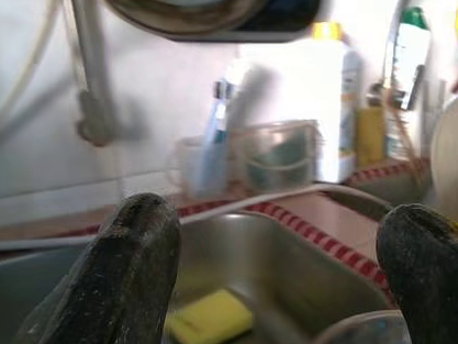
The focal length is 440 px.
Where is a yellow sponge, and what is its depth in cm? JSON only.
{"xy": [216, 318], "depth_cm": 55.9}
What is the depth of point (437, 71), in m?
0.811
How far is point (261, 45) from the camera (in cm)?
64.5
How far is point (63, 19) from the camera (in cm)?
50.8
